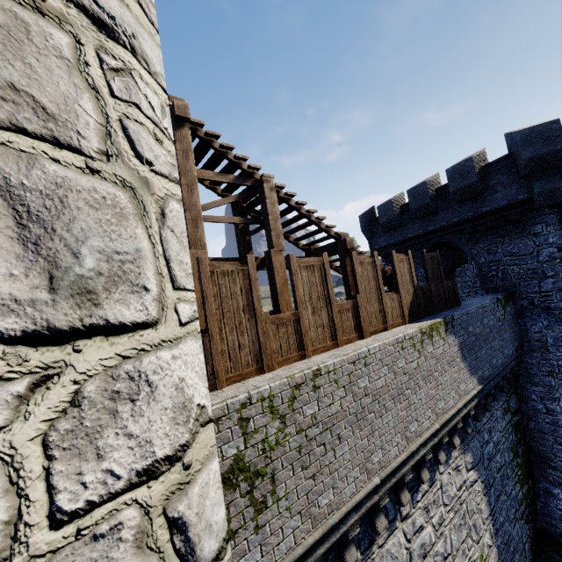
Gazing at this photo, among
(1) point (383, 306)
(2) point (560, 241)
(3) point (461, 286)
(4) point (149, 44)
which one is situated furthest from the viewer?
(3) point (461, 286)

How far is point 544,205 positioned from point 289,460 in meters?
14.0

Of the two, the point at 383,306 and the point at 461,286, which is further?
the point at 461,286

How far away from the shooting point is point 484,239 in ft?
45.7

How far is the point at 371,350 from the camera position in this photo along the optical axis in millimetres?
6125

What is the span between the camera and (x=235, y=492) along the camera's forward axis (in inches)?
152

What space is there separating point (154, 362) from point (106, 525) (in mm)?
609

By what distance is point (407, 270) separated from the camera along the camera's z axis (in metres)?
8.84

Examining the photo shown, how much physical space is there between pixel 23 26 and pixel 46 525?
1877mm

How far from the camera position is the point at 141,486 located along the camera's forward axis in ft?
3.91

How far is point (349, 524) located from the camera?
5074mm

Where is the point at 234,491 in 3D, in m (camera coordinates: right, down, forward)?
(-0.63, 2.89, 3.86)

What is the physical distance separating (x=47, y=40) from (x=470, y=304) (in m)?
12.7

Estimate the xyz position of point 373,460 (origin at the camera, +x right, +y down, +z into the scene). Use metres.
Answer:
(1.85, 3.59, 5.62)

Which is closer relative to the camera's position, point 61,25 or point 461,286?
point 61,25

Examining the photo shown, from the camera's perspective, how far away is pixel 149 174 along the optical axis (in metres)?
1.48

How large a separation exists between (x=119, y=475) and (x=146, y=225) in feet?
3.60

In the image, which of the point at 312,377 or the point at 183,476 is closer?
the point at 183,476

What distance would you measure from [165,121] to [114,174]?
0.62 m

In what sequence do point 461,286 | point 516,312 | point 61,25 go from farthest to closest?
1. point 461,286
2. point 516,312
3. point 61,25

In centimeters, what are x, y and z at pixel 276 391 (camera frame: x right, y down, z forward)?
(-8, 176, 450)

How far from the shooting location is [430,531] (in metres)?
7.23

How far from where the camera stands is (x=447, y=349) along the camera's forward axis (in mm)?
8242
